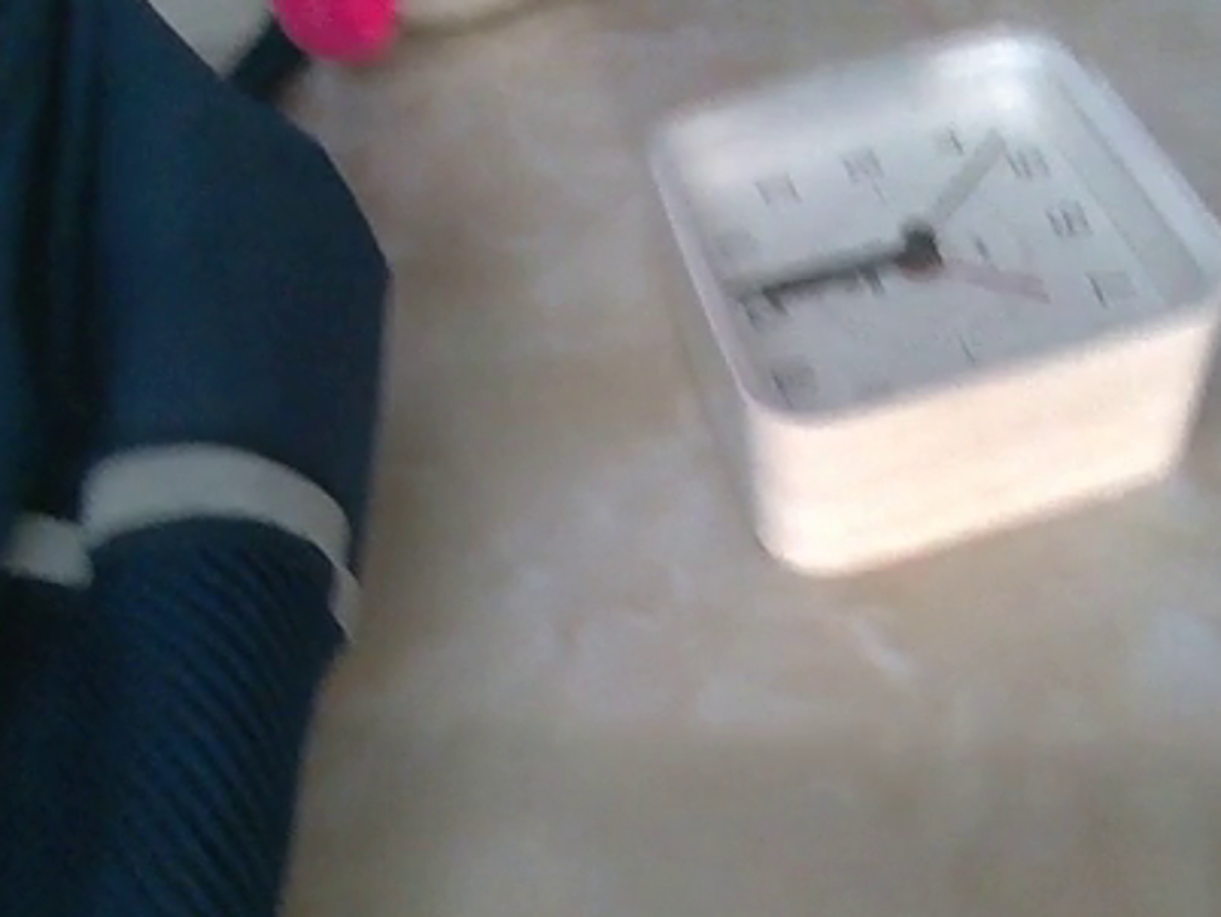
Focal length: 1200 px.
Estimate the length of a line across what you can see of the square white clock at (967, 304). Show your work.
Actual size ≈ 9.5 cm
Endpoints: (889, 51), (1034, 518)
Size in the image = √((1034 − 889)² + (518 − 51)²) = 489 px
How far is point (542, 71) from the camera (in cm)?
31.9
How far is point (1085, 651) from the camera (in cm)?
19.9
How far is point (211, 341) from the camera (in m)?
0.185
